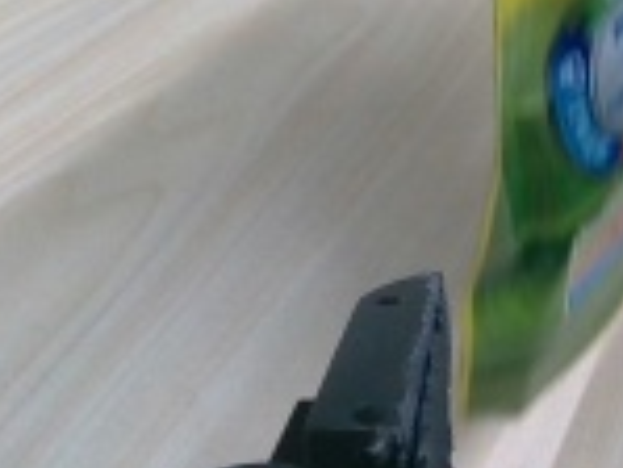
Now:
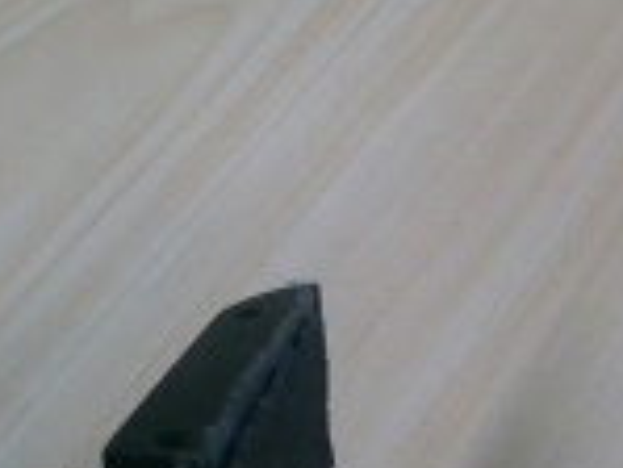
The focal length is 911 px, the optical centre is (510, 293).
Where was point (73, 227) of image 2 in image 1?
[26, 384]
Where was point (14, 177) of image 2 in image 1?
out of view
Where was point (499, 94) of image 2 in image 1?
[395, 246]
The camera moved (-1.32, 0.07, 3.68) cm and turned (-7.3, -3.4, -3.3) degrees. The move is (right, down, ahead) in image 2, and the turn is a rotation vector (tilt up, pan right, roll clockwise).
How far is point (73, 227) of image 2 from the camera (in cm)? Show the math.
In image 1: (26, 384)
Lens distortion: small
Corrected for the turn = (26, 384) rotated by (7.3, 3.4, 3.3) degrees = (93, 241)
Disparity in x = 93 - 73 = 20 px
Pixels from centre = 93 - 510 = -417 px
Depth = (focal length * move right - pixels from centre * move ahead) / disparity = (911 * (-1.32) - (-417) * 3.68) / 20 = (-1202.52 - (-1534.56)) / 20 = 332.04 / 20 = 16.6 cm
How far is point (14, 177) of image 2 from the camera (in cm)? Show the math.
In image 1: out of view, so can't triangulate
Depth by eye: about 17.7 cm
